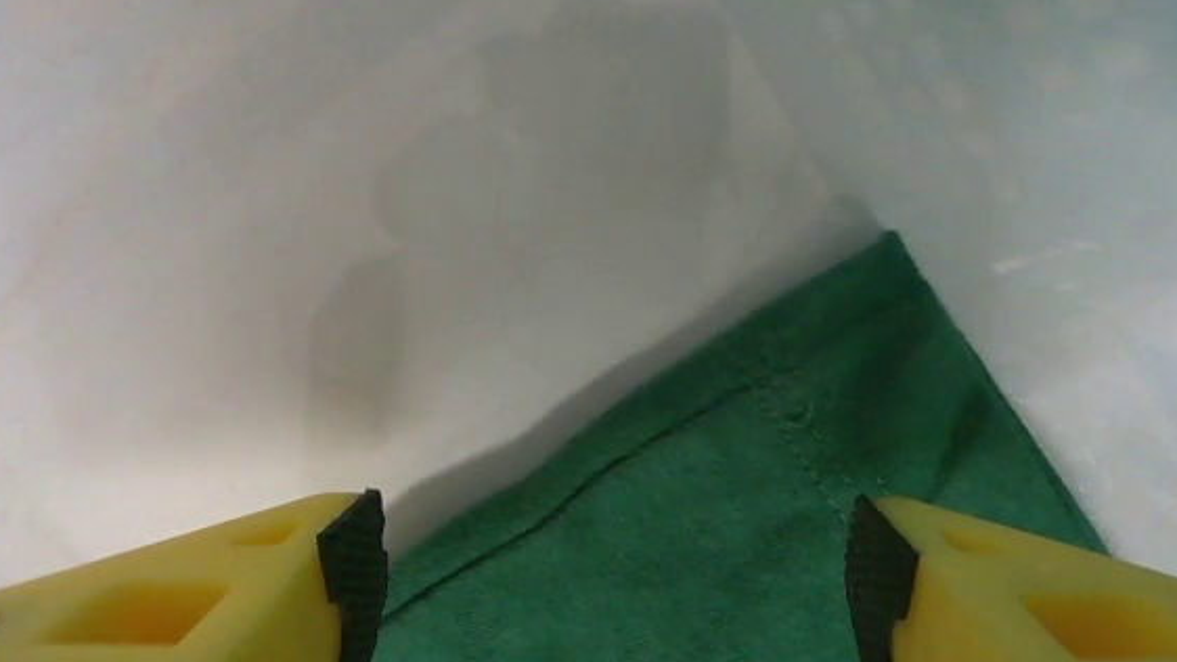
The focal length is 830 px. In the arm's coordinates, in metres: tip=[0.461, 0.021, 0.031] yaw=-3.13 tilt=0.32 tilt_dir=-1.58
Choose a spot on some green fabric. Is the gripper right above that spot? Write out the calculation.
Green fabric: pixel (643, 593)
Where the gripper would land: (616, 492)
Gap right in the picture ≈ 0.003 m
Gap up in the picture ≈ -0.014 m
Picture right, in the arm's axes = (cos(yaw), sin(yaw)) = (cos(-3.13), sin(-3.13)) = (-1.000, -0.012)
Picture up, in the arm's axes = (-sin(yaw), cos(yaw)) = (0.012, -1.000)
Move = gap right × picture right + gap up × picture up = 0.003 × (-1.000, -0.012) + (-0.014) × (0.012, -1.000) = (-0.003, 0.014) m
Target = tip + move = (0.461, 0.021) + (-0.003, 0.014) = (0.458, 0.035) m
Length of the move = √((-0.003)² + 0.014²) = 0.014 m
Lined up (within 0.02 m)? 0.014 < 0.02, so yes
